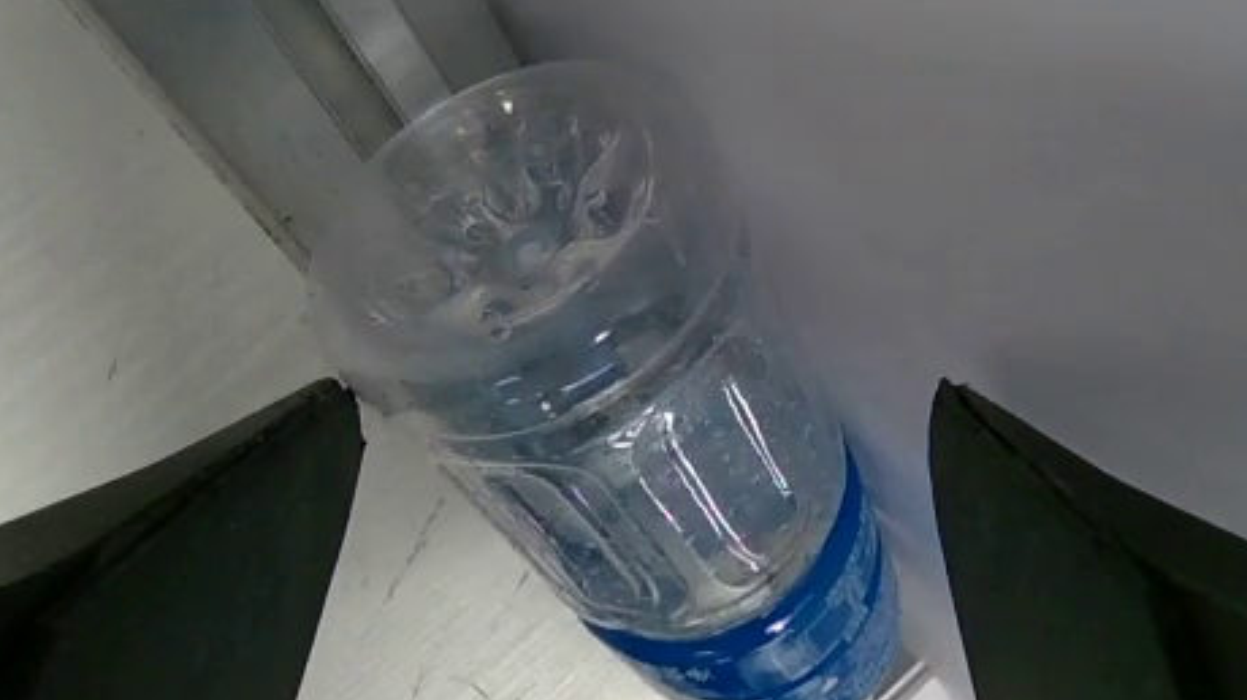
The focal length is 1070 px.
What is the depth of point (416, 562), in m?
0.204
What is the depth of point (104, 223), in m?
0.143
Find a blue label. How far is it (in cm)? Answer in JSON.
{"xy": [798, 666], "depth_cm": 20.8}
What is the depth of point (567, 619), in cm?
23.9
